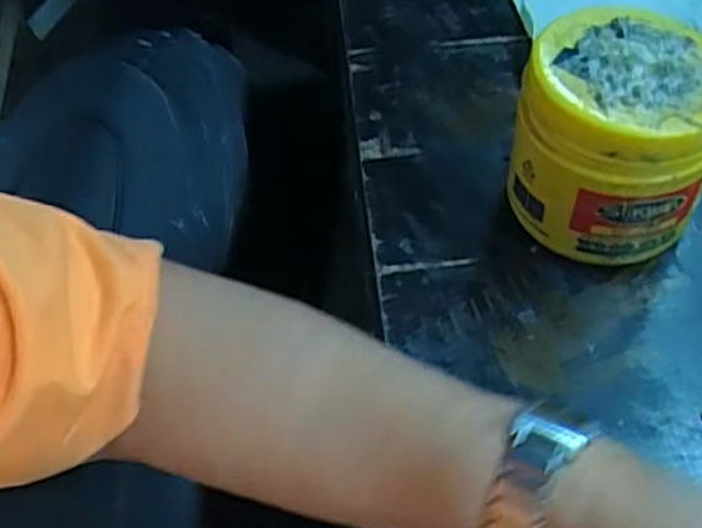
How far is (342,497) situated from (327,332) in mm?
58

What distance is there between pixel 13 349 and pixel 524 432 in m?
0.16

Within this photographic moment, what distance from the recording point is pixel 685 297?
0.36 m

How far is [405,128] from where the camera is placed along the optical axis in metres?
0.44

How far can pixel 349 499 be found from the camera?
0.866ft

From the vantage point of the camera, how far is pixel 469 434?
0.770ft

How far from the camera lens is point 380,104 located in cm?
45.6

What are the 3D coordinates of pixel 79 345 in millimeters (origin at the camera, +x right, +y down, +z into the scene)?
(-88, 26, 248)

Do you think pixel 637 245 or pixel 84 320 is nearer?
pixel 84 320

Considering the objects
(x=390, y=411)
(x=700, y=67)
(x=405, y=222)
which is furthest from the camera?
(x=405, y=222)

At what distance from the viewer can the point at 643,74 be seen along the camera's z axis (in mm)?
313

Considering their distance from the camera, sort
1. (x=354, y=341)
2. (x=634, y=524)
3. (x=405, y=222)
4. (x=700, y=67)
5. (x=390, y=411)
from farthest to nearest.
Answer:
(x=405, y=222), (x=700, y=67), (x=354, y=341), (x=390, y=411), (x=634, y=524)

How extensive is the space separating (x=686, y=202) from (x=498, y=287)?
0.10 metres

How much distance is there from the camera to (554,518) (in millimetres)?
216

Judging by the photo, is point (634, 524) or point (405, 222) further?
point (405, 222)

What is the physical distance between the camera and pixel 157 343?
274mm

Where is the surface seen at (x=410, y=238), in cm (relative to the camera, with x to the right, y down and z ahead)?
(3.1, -1.3, 39.2)

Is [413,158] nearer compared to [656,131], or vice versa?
[656,131]

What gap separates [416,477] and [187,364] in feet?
0.30

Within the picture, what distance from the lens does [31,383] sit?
236 millimetres

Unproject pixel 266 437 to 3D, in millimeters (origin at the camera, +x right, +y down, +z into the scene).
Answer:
(-30, 61, 266)

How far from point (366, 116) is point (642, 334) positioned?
205mm

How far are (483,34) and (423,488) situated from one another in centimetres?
33.3
